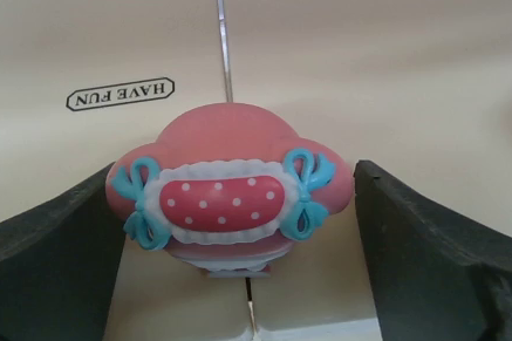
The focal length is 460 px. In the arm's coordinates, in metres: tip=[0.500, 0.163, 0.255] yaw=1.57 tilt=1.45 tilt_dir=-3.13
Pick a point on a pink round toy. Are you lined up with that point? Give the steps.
Pink round toy: pixel (229, 188)
Where the gripper would land if lowered vertically: (241, 174)
Offset right in the image ≈ 0.003 m
Offset up in the image ≈ -0.027 m
Image right, in the arm's axes = (cos(yaw), sin(yaw)) = (cos(1.57), sin(1.57)) = (0.001, 1.000)
Image up, in the arm's axes = (-sin(yaw), cos(yaw)) = (-1.000, 0.001)
Move = offset right * image right + offset up * image up = 0.003 * (0.001, 1.000) + (-0.027) * (-1.000, 0.001) = (0.027, 0.003) m
Target = tip + move = (0.500, 0.163) + (0.027, 0.003) = (0.527, 0.166) m
Distance to move = sqrt(0.027^2 + 0.003^2) = 0.027 m
Lined up (within 0.02 m)? 0.027 >= 0.02, so no
